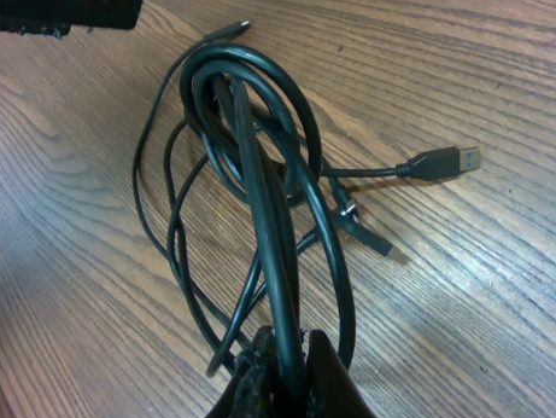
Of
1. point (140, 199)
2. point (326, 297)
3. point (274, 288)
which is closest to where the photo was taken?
point (274, 288)

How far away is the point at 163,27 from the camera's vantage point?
0.375 meters

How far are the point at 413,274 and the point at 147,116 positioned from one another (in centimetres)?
26.1

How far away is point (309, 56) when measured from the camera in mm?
293

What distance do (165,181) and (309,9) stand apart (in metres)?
0.179

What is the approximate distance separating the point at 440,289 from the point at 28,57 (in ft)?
1.655

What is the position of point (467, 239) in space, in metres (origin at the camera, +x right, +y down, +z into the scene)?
(0.107, 0.017, 0.214)

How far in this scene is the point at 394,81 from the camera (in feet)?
0.845

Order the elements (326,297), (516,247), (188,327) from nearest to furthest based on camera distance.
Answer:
(516,247) < (326,297) < (188,327)

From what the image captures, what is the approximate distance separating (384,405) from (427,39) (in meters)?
0.230

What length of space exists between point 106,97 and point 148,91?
0.053 m

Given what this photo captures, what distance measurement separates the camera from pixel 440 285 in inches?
8.44

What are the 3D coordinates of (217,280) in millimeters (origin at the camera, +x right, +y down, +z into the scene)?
(-42, 50, 277)

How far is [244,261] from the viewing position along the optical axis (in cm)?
27.2

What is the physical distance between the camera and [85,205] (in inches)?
14.03

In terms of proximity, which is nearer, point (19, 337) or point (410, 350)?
point (410, 350)

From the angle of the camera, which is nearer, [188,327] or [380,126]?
[380,126]

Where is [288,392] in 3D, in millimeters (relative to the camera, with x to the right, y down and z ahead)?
(2, 33, 71)

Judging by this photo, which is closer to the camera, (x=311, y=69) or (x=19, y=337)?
(x=311, y=69)

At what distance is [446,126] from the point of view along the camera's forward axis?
23.5cm

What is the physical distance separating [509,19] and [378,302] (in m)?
0.194

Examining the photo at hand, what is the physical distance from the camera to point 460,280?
0.691 feet

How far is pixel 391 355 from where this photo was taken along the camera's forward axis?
21.6cm
